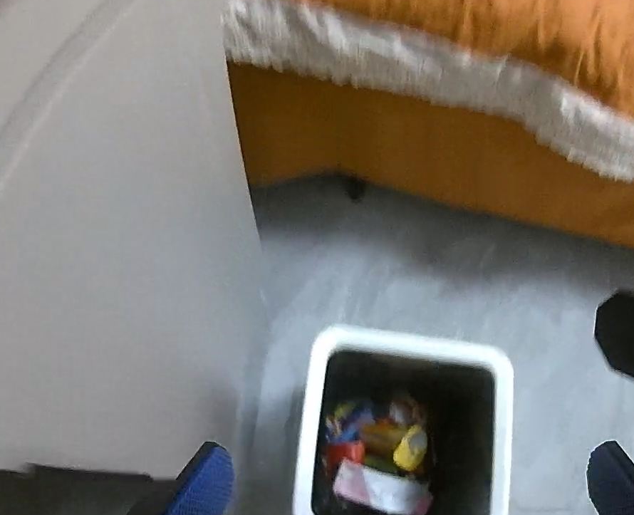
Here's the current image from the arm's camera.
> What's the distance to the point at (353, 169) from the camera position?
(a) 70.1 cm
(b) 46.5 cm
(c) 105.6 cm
(a)
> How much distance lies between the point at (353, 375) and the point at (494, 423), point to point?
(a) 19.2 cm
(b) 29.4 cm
(a)
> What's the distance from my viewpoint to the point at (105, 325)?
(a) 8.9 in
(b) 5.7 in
(a)
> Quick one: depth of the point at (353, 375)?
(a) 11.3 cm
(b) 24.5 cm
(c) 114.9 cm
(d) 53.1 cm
(d)
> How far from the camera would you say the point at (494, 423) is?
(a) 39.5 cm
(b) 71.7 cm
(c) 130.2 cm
(a)
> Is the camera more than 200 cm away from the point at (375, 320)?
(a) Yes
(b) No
(b)
